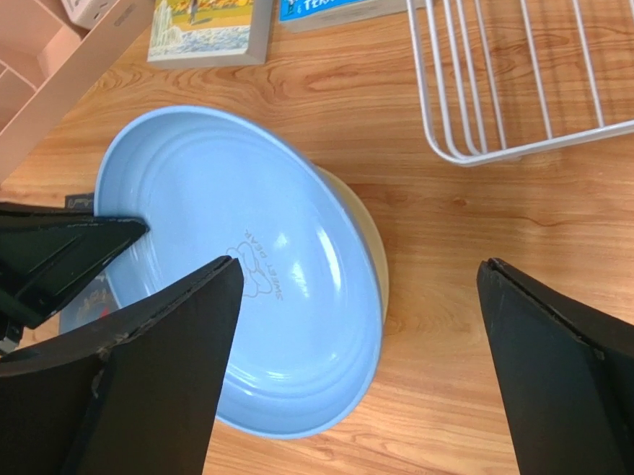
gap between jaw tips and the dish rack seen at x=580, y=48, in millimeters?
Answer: 260 mm.
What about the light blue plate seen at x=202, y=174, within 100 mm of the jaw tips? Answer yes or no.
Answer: No.
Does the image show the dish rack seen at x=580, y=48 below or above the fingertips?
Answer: Above.
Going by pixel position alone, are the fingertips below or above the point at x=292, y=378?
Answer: Above.
